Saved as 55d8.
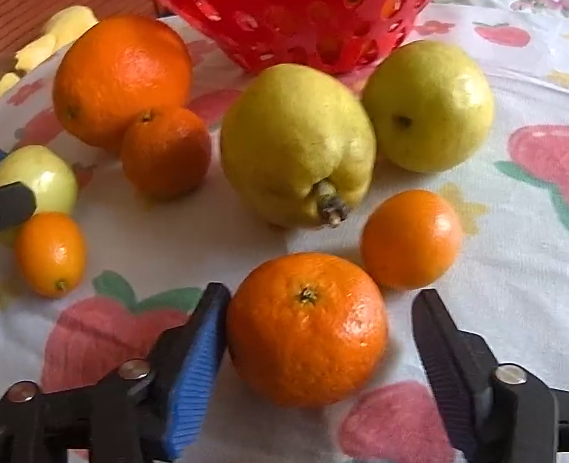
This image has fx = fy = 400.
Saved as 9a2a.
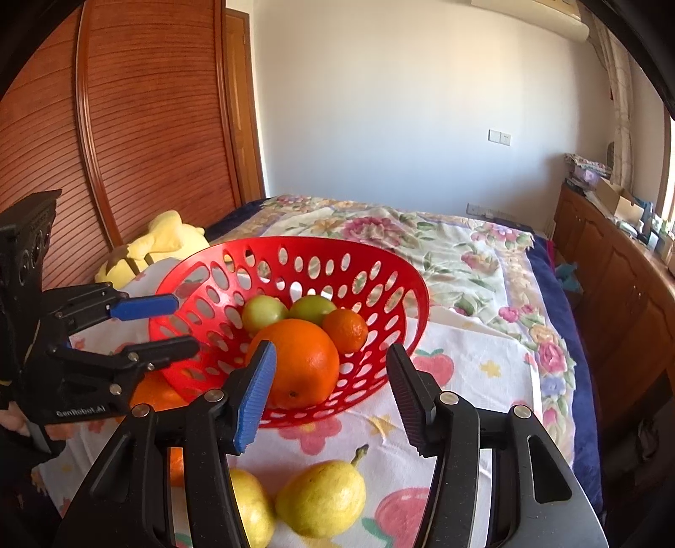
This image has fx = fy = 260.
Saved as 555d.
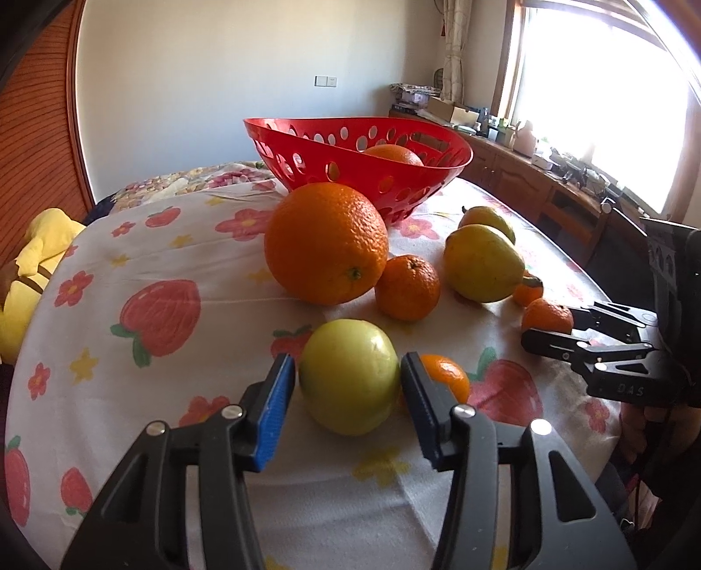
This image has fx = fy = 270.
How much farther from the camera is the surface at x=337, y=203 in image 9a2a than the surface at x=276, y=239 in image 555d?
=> 118.0 centimetres
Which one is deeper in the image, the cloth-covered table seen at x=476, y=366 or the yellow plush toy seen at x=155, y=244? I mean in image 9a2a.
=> the yellow plush toy
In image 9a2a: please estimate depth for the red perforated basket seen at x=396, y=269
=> 24.9 centimetres
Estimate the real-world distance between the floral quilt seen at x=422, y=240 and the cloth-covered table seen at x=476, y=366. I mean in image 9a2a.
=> 84.6 centimetres
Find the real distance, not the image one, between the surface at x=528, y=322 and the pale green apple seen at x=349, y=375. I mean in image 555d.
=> 15.3 centimetres
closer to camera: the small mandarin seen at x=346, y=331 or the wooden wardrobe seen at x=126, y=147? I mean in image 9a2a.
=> the small mandarin
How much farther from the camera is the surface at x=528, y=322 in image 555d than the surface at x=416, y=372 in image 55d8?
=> 5.3 centimetres
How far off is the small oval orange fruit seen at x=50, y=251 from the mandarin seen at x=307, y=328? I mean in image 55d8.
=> 11.6 centimetres
